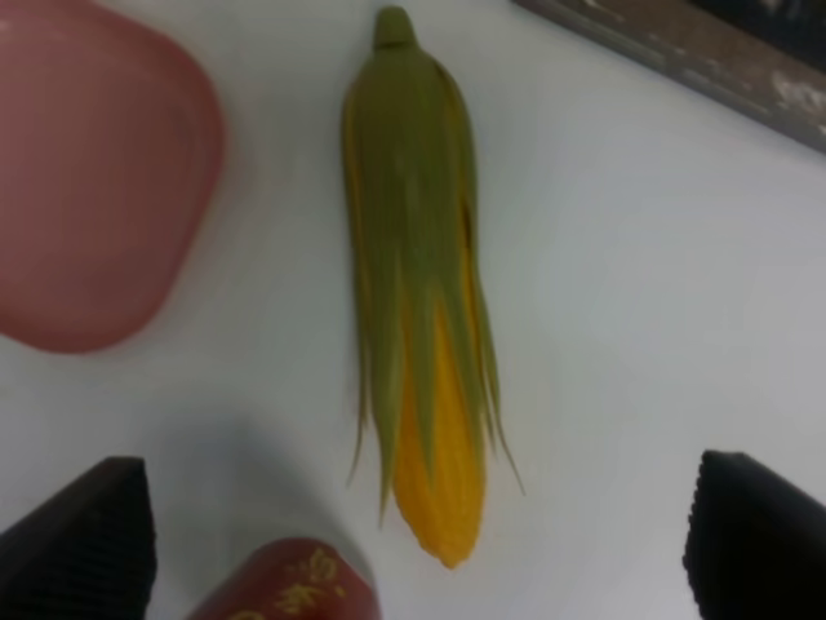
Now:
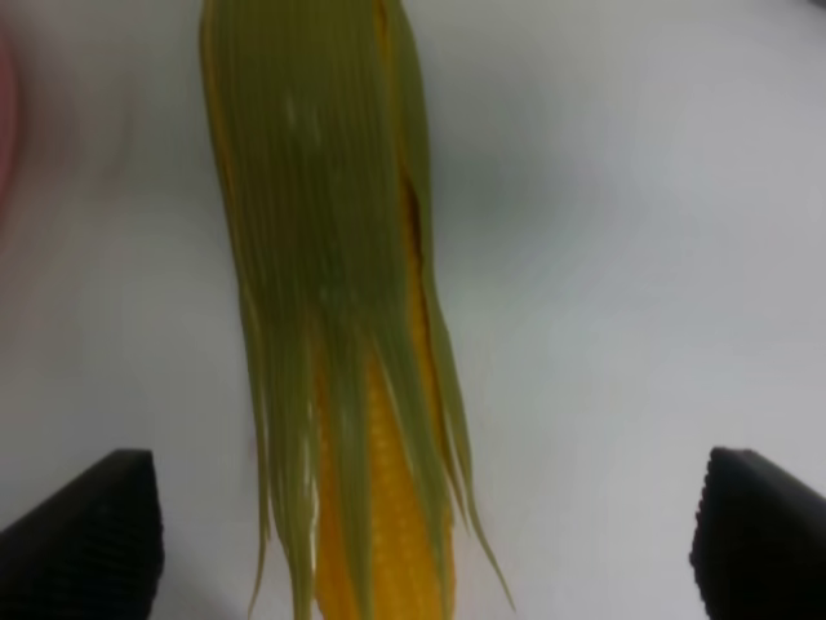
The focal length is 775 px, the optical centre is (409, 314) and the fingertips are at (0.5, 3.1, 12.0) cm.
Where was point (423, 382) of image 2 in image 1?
[468, 331]
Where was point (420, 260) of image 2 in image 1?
[469, 251]
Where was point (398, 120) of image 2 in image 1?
[457, 163]
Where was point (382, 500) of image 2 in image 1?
[441, 402]
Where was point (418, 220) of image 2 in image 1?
[469, 225]
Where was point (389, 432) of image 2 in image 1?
[447, 356]
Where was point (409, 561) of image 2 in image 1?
[456, 446]
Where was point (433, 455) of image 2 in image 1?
[474, 378]
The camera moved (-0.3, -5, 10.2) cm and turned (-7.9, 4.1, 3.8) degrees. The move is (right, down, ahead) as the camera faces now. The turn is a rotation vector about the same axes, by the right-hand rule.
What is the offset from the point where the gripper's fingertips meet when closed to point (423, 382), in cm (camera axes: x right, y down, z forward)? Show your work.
Same point in image 1: (468, 331)
Lens distortion: small
Corrected for the turn = (468, 331) rotated by (7.9, -4.1, -3.8) degrees = (410, 222)
Shift in y = 222 - 382 = -160 px
Pixels from centre = 222 - 314 = -92 px
Depth = (focal length * move down - pixels from centre * move ahead) / shift = (775 * (-5) - (-92) * 10.2) / (-160) = (-3875 - (-938.4)) / (-160) = -2936.6 / (-160) = 18.4 cm
Right of the camera = (x - centre x) * depth / focal length = (423 - 409) * 18.4 / 775 = 0.3 cm
Down from the camera = (y - centre y) * depth / focal length = (382 - 314) * 18.4 / 775 = 1.6 cm
Offset = (right, down, depth) - fingertips = (0.3, 1.6, 18.4) - (0.5, 3.1, 12.0) = (-0.2, -1.5, 6.4) cm
Between the fingers? no
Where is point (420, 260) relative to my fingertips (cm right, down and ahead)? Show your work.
Same point in image 1: (469, 251)
Lens distortion: small
Corrected for the turn = (469, 251) rotated by (7.9, -4.1, -3.8) degrees = (406, 140)
Shift in y = 140 - 260 = -120 px
Pixels from centre = 140 - 314 = -174 px
Depth = (focal length * move down - pixels from centre * move ahead) / shift = (775 * (-5) - (-174) * 10.2) / (-120) = (-3875 - (-1774.8)) / (-120) = -2100.2 / (-120) = 17.5 cm
Right of the camera = (x - centre x) * depth / focal length = (420 - 409) * 17.5 / 775 = 0.2 cm
Down from the camera = (y - centre y) * depth / focal length = (260 - 314) * 17.5 / 775 = -1.2 cm
Offset = (right, down, depth) - fingertips = (0.2, -1.2, 17.5) - (0.5, 3.1, 12.0) = (-0.3, -4.3, 5.5) cm
Between the fingers? no
